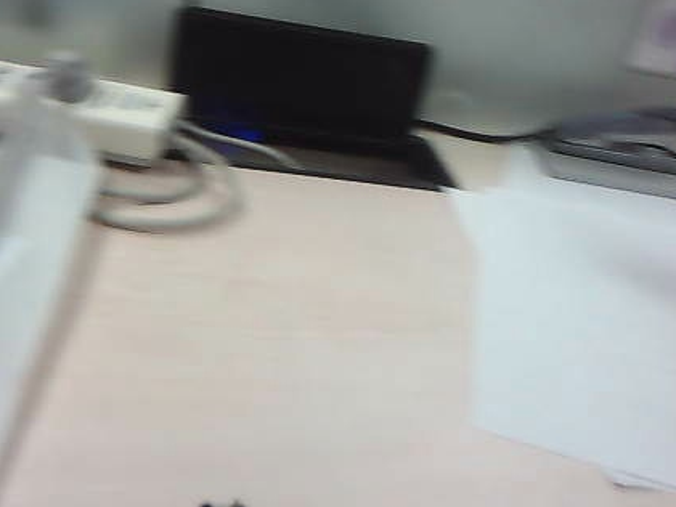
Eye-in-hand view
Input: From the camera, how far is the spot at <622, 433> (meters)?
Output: 0.38 m
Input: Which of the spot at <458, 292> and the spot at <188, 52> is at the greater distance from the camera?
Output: The spot at <188, 52>
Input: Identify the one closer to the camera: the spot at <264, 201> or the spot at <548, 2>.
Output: The spot at <264, 201>
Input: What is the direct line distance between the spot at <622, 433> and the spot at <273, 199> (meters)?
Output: 0.27 m
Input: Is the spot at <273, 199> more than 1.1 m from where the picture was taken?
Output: No
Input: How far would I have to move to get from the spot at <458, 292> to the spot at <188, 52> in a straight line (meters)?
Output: 0.31 m
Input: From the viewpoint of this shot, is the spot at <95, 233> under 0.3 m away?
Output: No
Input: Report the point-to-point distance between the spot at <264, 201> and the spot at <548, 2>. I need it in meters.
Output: 0.35 m
